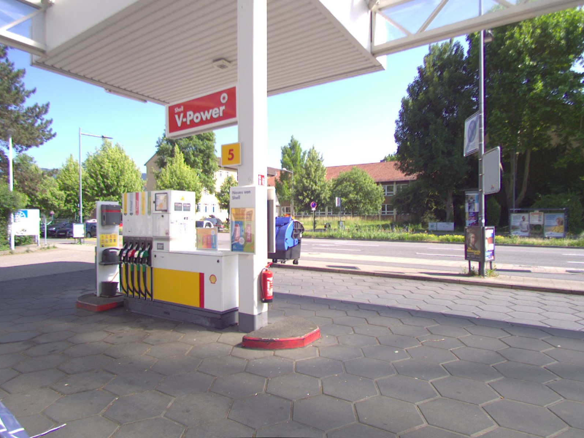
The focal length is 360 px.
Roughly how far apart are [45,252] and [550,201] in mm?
39252

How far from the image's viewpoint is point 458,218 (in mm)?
43806

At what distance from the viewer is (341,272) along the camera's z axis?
32.7 feet

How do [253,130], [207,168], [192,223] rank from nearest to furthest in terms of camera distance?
[253,130] → [192,223] → [207,168]

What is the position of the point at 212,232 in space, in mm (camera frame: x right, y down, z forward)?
(-1153, 194, 5258)

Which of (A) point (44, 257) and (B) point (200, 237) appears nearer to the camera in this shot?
(B) point (200, 237)

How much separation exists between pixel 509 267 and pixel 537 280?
318 cm

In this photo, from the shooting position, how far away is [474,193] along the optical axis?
37.2m

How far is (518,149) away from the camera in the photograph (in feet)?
110

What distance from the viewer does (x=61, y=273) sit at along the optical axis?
10403 millimetres

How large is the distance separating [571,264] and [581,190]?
31224 millimetres

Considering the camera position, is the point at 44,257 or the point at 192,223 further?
the point at 44,257

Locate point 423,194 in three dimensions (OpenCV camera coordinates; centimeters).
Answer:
(1593, -288, 4509)

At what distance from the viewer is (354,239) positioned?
27.0 metres

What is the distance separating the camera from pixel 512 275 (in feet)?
33.5

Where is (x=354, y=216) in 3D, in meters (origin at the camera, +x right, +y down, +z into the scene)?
(9.99, -0.40, 59.36)

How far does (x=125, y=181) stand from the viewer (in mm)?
31028

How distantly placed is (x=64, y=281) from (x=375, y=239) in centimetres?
2068

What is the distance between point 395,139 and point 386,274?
32277 mm

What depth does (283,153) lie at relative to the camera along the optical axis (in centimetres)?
6022

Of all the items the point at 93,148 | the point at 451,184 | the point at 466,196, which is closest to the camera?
the point at 93,148

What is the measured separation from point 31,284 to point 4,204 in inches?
395

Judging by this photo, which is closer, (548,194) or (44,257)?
(44,257)
